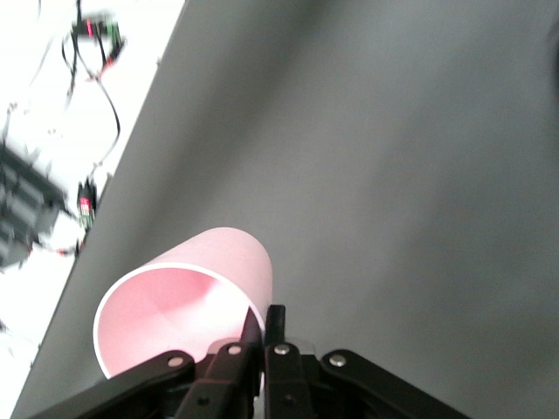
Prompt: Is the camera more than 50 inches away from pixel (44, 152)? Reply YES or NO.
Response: NO

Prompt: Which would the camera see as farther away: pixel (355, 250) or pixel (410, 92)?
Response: Depth comparison of pixel (355, 250) and pixel (410, 92): the farther is pixel (355, 250).

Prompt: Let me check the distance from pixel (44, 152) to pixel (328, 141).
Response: The Euclidean distance from pixel (44, 152) to pixel (328, 141) measures 22.3 inches.

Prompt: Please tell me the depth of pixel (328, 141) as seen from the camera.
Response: From the look of it, pixel (328, 141) is 20.7 inches from the camera.

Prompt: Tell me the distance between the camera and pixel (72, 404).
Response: Pixel (72, 404) is at a depth of 3.6 inches.

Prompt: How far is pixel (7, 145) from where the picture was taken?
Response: The camera is separated from pixel (7, 145) by 26.8 inches.

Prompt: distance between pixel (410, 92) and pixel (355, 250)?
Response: Going straight from pixel (410, 92) to pixel (355, 250) covers 10.1 inches.

